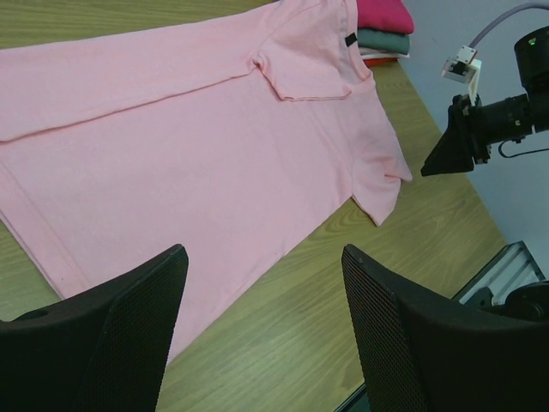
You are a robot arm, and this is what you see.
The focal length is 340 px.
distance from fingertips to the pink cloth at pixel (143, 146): 28.4 centimeters.
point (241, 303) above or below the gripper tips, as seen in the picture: Below.
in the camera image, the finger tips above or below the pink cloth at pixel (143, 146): Below.
